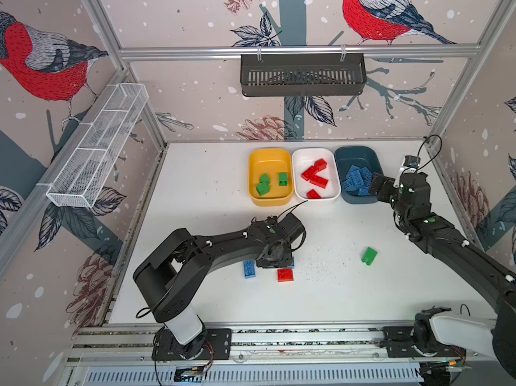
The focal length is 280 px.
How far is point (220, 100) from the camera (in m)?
1.12
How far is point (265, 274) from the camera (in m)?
0.86
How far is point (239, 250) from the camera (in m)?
0.55
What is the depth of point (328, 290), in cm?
83.9
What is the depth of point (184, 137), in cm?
126.4
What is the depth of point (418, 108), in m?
1.16
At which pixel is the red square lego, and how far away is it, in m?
(320, 164), 1.115 m
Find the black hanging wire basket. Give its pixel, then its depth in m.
(340, 78), 1.078 m
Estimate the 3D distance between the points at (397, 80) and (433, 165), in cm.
37.6
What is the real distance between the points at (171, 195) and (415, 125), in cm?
104.4
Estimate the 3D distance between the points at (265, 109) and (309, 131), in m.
0.22
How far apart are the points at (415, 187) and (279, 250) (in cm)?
34.2
